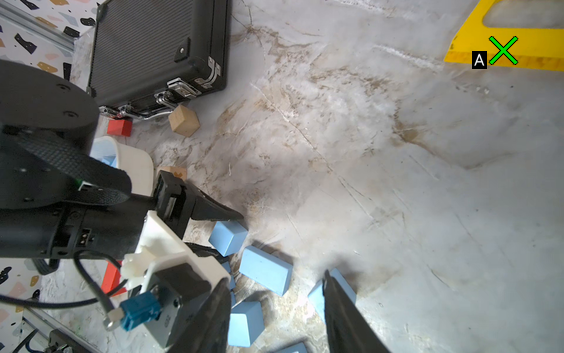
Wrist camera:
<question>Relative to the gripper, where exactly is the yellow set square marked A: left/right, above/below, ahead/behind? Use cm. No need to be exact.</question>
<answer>Right 18 cm, up 10 cm, forward 12 cm</answer>
